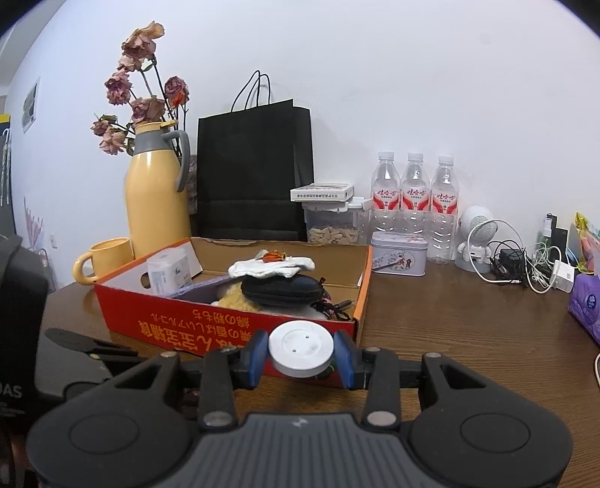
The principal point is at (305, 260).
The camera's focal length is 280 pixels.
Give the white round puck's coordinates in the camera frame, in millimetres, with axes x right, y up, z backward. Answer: [0, -36, -128]
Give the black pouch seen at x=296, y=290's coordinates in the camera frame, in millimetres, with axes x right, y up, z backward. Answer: [-4, -17, -243]
